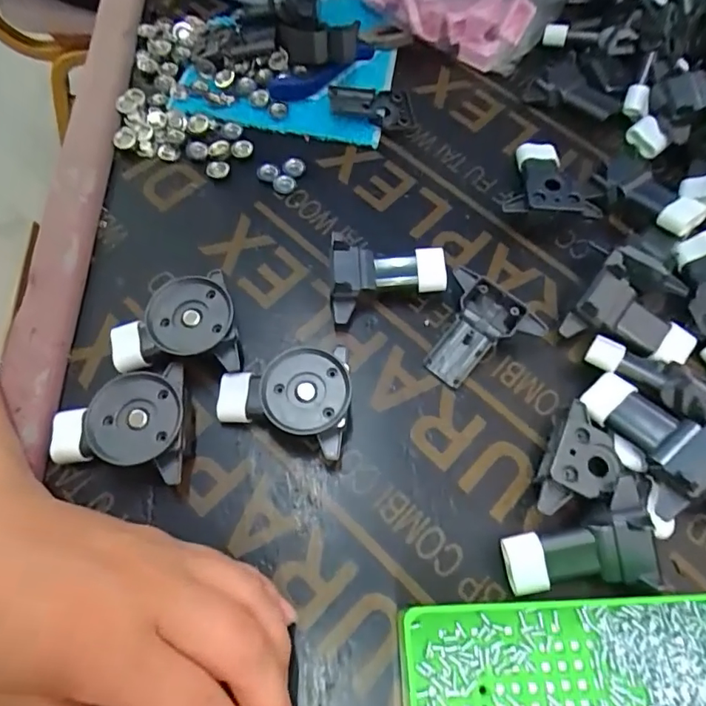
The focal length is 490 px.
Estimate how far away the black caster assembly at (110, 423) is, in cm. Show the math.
Opposite edges: (50, 440), (187, 440)
Actual span ≈ 6.6 cm
Apparent span = 187 − 50 = 137 px
Depth = focal length × actual span / apparent span = 490 × 6.6 / 137 = 23.6 cm
